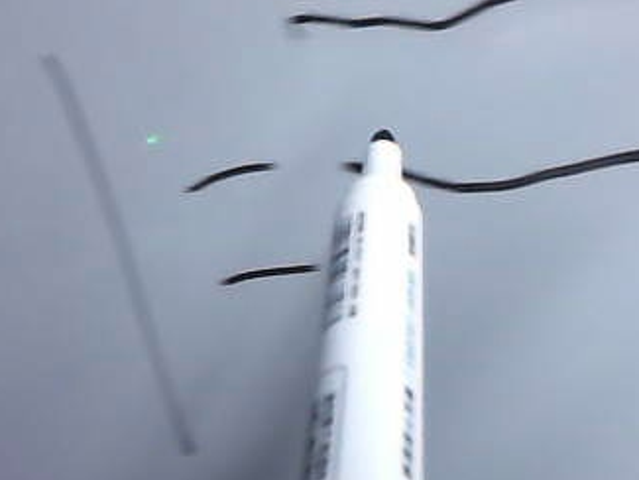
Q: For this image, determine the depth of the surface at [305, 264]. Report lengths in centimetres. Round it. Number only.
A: 23
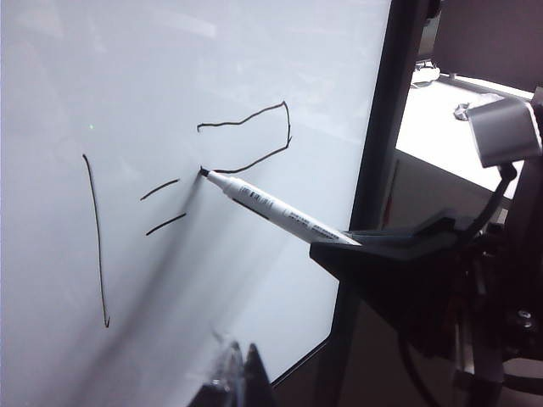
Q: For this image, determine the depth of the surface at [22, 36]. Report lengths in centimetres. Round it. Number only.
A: 16
